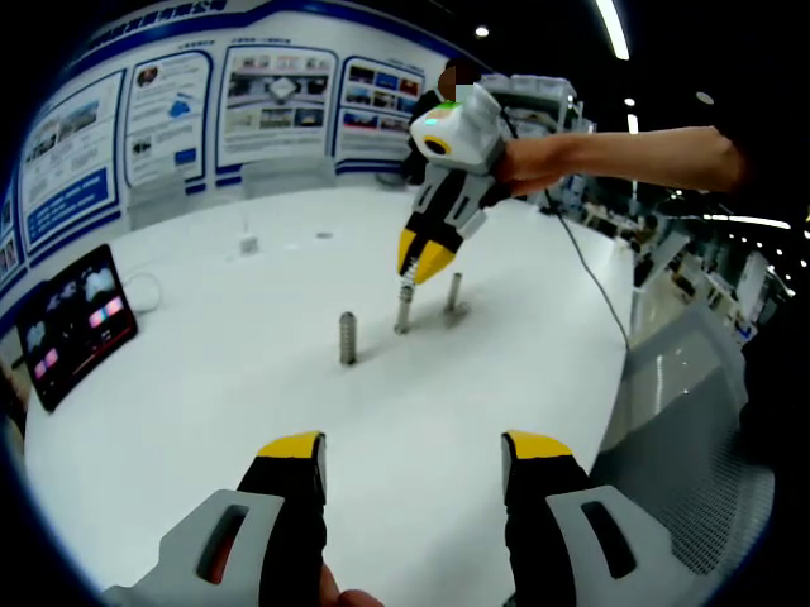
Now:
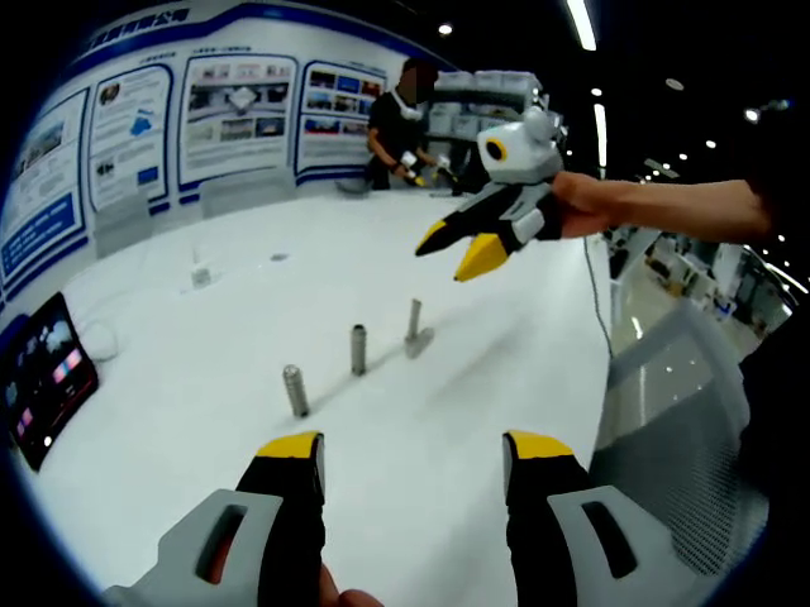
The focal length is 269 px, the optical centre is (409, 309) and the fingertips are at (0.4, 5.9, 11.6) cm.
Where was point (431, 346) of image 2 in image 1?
[467, 317]
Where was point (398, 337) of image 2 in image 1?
[437, 306]
